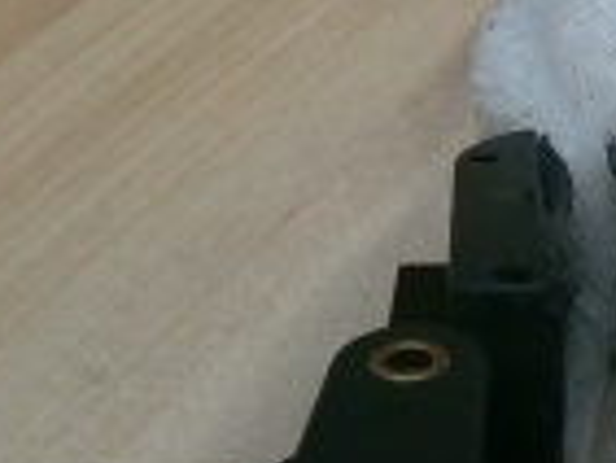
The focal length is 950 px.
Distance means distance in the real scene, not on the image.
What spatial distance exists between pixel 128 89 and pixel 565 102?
6.2cm

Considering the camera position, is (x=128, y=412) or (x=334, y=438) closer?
(x=334, y=438)

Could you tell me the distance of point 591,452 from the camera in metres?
0.092

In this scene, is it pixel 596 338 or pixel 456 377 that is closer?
pixel 456 377

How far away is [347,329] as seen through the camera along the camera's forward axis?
0.118m

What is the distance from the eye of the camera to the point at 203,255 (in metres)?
0.125

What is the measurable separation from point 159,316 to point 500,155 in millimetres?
48

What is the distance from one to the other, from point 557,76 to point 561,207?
1.9cm

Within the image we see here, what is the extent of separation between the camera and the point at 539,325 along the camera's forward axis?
0.258 feet

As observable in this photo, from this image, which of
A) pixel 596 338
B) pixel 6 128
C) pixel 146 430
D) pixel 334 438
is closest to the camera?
pixel 334 438

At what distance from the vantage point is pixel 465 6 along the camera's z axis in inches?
5.32

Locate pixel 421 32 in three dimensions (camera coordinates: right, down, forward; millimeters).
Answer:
(16, -28, 134)

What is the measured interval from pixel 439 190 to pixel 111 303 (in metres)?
0.043

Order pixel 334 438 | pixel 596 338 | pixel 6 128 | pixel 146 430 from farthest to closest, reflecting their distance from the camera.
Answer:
pixel 6 128 → pixel 146 430 → pixel 596 338 → pixel 334 438

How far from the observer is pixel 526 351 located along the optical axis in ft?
0.260

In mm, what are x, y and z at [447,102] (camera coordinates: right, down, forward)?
(19, -18, 129)

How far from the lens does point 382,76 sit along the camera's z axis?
0.132 metres

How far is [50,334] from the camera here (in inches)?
4.90

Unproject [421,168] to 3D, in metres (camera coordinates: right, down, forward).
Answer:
(0.015, -0.008, 0.125)

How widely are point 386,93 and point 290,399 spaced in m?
0.044

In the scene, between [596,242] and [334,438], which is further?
[596,242]

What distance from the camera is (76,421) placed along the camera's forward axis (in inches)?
4.69
